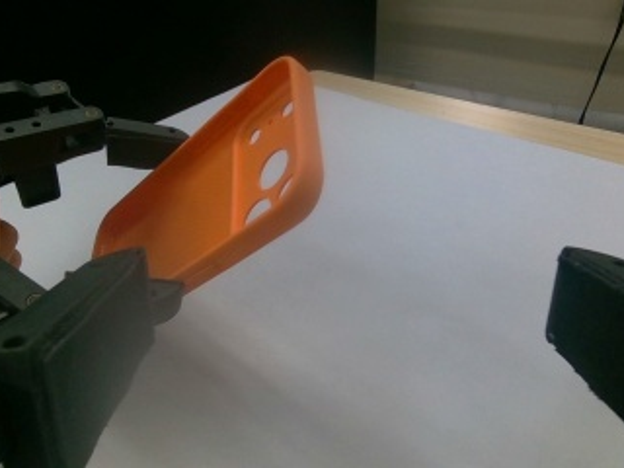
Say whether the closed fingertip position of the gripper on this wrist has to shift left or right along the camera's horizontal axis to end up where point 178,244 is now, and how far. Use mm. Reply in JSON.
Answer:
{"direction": "left", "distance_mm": 67}

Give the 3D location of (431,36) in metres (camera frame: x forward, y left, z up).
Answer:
(1.531, -0.435, 0.718)

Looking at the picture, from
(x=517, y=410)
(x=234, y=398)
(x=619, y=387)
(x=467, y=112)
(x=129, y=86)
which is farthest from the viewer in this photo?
(x=129, y=86)

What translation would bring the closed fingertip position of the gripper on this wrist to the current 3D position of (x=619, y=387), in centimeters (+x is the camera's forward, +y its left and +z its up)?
(-3.5, -4.8, -2.2)

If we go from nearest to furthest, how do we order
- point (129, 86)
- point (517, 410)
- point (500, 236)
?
point (517, 410) < point (500, 236) < point (129, 86)

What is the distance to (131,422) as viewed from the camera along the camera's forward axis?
0.741 feet

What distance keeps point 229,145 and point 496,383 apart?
0.592 feet

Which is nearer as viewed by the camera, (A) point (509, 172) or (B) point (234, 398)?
(B) point (234, 398)

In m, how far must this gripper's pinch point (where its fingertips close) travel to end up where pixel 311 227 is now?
0.229

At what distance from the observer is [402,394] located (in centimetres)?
22.1

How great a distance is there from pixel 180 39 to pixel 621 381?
1.097 meters

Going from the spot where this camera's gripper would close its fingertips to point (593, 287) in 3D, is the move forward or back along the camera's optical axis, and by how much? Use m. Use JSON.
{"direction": "back", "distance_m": 0.032}

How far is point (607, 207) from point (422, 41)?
1437 millimetres

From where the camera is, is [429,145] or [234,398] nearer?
[234,398]

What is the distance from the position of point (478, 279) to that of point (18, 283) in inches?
9.80

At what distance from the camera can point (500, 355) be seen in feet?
0.763

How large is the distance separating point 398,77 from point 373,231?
5.070 ft

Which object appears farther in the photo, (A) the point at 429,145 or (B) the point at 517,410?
(A) the point at 429,145

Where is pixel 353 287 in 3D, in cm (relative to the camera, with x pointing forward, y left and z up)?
(28.5, -2.8, -3.6)

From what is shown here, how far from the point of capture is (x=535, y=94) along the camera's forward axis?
141.3 cm

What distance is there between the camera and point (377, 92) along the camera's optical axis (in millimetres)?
591

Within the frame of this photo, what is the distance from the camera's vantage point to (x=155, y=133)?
0.201 meters

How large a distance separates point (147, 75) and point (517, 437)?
3.254 feet

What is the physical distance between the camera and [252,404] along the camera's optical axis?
22.7cm

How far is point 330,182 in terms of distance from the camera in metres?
0.390

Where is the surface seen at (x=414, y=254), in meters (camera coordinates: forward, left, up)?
(0.303, -0.073, -0.015)

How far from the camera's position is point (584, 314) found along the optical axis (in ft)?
0.275
